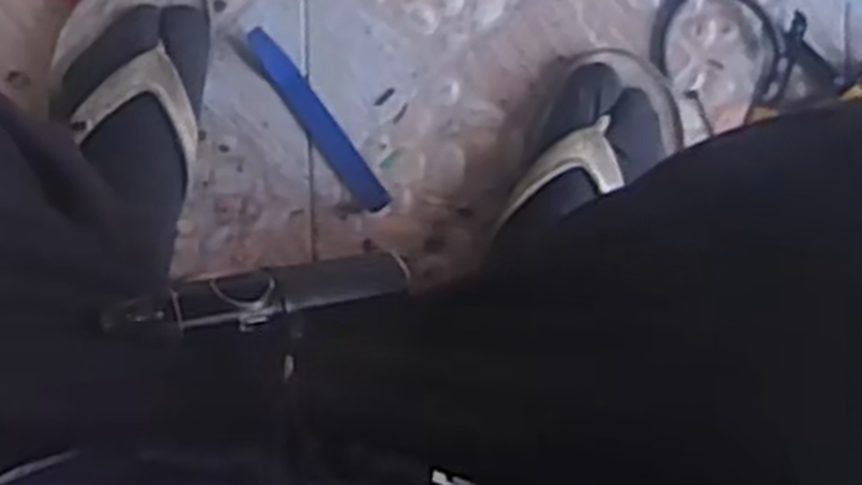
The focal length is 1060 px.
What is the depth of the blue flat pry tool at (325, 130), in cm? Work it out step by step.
Edge pixels: (247, 30), (382, 210)
Physical span parallel to the image plane ≈ 16.6 cm
Span in the image = √((382 − 247)² + (210 − 30)²) = 225 px
Distance = focal length × physical span / span in the image = 1060 × 16.6 / 225 = 78.2 cm
